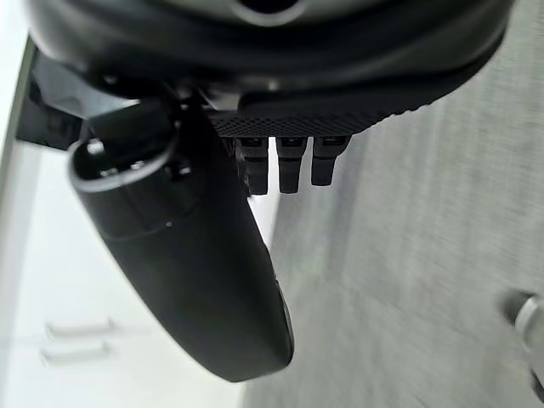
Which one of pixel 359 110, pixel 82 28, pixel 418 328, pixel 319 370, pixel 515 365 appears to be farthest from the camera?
pixel 319 370

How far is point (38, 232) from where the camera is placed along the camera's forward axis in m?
0.533

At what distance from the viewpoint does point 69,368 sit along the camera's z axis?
57.2cm

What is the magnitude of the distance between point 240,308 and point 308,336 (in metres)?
0.779

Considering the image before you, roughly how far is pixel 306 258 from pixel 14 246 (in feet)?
2.304

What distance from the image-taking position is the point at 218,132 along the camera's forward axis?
7.6cm

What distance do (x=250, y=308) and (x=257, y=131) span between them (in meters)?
0.052

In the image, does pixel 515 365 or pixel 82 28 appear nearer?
pixel 82 28

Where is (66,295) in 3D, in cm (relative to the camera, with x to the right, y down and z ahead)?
(-46.9, 20.0, 56.8)

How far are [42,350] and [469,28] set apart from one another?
813mm

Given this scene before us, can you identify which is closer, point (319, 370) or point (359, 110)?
point (359, 110)

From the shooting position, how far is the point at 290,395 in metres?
0.759

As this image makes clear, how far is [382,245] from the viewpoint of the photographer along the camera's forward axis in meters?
0.639

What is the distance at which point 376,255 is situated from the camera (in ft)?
2.120

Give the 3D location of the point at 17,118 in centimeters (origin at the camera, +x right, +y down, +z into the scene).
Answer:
(-50.4, -17.1, 48.8)

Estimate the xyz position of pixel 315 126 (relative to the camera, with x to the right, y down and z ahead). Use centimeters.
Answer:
(1.2, -2.4, 7.7)

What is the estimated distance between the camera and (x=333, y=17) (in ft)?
0.132

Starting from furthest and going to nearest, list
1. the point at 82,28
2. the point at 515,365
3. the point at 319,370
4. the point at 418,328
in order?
the point at 319,370, the point at 418,328, the point at 515,365, the point at 82,28

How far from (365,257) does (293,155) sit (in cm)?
60.3

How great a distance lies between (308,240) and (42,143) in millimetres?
702

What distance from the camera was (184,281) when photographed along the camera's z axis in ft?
0.197

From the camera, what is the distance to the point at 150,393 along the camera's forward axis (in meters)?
0.686

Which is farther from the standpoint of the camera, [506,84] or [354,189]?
[354,189]
